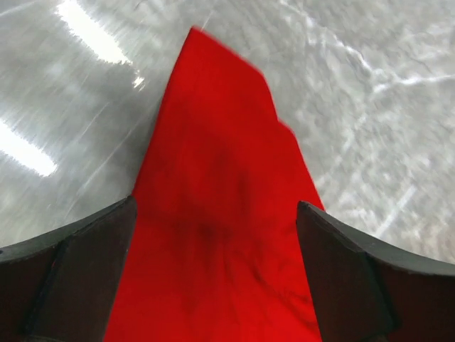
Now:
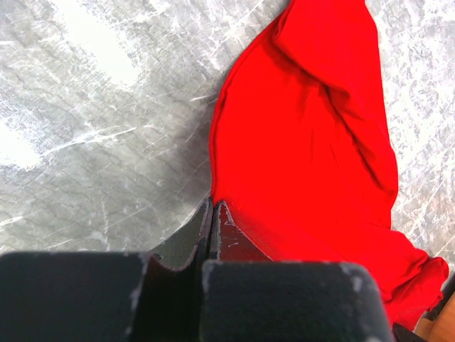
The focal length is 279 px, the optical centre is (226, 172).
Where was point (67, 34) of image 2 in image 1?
out of view
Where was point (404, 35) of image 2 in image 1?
[344, 119]
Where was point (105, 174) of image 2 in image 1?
out of view
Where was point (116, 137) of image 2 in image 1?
out of view
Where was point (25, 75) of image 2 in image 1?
out of view
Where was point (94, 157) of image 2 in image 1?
out of view
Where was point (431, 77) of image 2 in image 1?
[393, 151]
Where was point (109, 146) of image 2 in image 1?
out of view
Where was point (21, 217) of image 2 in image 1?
out of view
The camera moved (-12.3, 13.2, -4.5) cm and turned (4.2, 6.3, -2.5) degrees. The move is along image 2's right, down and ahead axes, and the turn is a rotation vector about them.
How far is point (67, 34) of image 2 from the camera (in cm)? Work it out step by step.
Same point in image 1: out of view, so can't triangulate
Estimated depth ≈ 17.7 cm
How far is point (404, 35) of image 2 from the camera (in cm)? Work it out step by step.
Same point in image 1: (344, 119)
Lens distortion: small
Without the rotation = (344, 119) rotated by (-4.2, -6.3, 2.5) degrees = (310, 146)
Shift in y = 146 - 35 = 111 px
Pixels from centre = 146 - 172 = -26 px
Depth = (focal length · move down - pixels from centre · move ahead) / shift = (279 · 13.2 - (-26) · (-4.5)) / 111 = (3682.8 - 117) / 111 = 3565.8 / 111 = 32.1 cm
